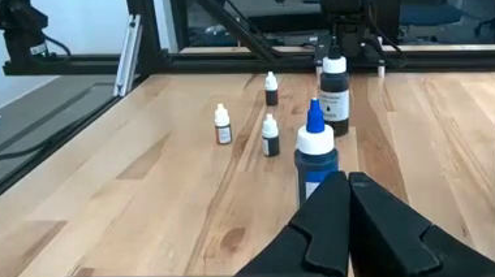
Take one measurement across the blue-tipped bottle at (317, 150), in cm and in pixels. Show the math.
Real size ~ 3.0 cm
Opposite edges: (295, 153), (335, 149)
Apparent size = sqrt((335 - 295)**2 + (153 - 149)**2) = 40 px
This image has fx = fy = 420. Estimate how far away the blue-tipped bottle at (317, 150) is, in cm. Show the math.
Distance = focal length * real size / apparent size = 420 * 3.0 / 40 = 31.5 cm
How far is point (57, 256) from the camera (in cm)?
33.9
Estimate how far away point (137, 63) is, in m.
0.752
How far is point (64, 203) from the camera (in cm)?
40.7
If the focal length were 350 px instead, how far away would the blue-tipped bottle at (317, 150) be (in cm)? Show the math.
Distance = focal length * real size / apparent size = 350 * 3.0 / 40 = 26.2 cm
